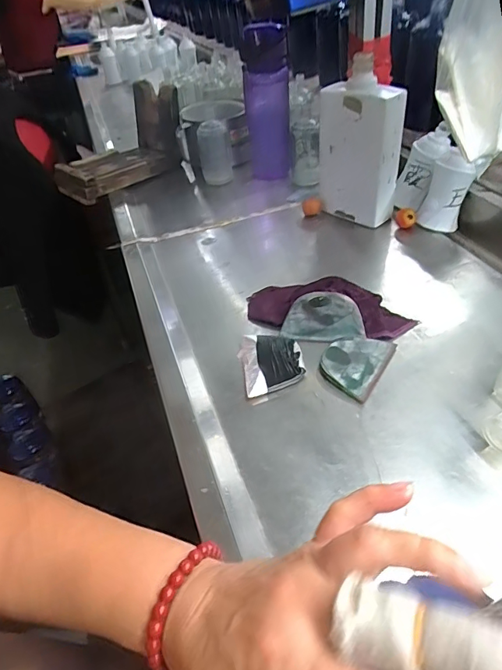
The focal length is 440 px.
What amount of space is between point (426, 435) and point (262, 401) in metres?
0.146

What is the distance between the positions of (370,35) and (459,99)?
0.767 ft

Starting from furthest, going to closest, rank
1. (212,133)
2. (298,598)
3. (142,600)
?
(212,133) → (142,600) → (298,598)

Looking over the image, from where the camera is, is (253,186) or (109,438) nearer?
(253,186)

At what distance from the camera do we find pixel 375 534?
0.186m

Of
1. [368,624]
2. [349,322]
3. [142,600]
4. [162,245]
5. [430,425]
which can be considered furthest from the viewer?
[162,245]

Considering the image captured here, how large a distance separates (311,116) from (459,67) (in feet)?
1.141

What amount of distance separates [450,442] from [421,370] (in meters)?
0.083

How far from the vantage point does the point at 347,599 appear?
16.7cm

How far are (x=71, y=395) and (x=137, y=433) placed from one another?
1.083 feet

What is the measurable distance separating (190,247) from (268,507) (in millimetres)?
456

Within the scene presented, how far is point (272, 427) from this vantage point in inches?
15.44

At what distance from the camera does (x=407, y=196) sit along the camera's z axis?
2.192ft

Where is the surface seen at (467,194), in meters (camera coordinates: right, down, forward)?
(0.299, -0.194, 0.613)

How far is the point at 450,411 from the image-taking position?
1.299 ft

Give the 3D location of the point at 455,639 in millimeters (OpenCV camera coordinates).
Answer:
(69, 103, 150)

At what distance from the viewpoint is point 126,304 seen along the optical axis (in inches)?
64.46

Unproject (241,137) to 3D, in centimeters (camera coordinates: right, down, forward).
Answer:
(-1.8, -37.0, 83.1)

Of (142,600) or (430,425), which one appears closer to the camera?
(142,600)

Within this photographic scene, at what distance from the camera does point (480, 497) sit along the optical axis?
0.333 m

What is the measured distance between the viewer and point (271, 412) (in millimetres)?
408

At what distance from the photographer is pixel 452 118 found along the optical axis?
422 mm

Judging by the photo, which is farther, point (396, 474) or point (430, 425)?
point (430, 425)
